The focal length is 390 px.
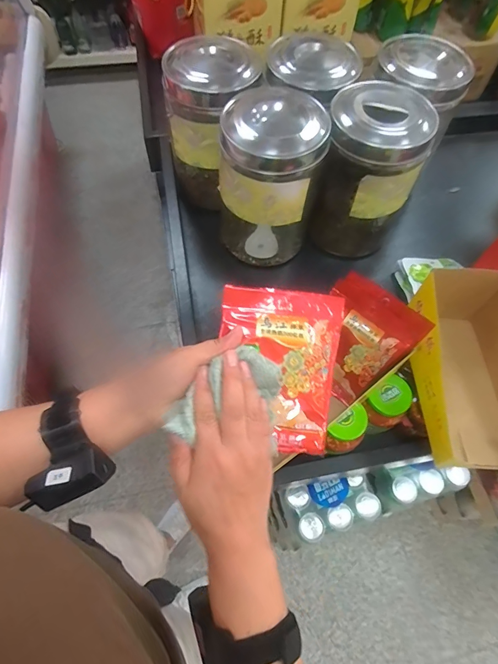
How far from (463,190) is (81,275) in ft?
4.579

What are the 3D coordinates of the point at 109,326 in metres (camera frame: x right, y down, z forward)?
(-0.589, -0.022, 1.669)

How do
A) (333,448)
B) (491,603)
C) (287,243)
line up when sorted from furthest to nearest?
(491,603) > (287,243) > (333,448)

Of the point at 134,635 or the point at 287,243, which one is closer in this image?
the point at 134,635

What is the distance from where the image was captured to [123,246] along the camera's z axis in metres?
1.722

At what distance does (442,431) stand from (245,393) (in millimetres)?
309

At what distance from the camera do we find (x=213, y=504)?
0.334 m

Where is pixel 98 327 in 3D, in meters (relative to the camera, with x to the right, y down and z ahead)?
(-0.630, -0.020, 1.655)

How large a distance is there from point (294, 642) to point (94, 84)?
269.1 cm

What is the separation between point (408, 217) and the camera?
91.6 cm

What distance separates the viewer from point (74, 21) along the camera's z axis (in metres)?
1.867

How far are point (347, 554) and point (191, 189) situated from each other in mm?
1125

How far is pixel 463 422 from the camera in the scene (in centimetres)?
54.7

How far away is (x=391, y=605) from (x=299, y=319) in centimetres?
118.9

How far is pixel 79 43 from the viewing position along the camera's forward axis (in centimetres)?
198.0

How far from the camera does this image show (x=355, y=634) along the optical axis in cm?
111.3

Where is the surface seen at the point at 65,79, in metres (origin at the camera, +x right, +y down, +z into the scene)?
(-0.996, -1.370, 2.137)

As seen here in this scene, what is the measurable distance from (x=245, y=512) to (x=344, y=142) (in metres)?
0.577

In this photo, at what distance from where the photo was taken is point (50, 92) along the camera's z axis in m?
2.138

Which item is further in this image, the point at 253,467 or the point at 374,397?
the point at 374,397

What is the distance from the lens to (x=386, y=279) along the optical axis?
2.764ft

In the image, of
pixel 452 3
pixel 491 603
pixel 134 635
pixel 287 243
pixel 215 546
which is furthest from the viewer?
pixel 491 603

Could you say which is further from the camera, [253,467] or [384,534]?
[384,534]
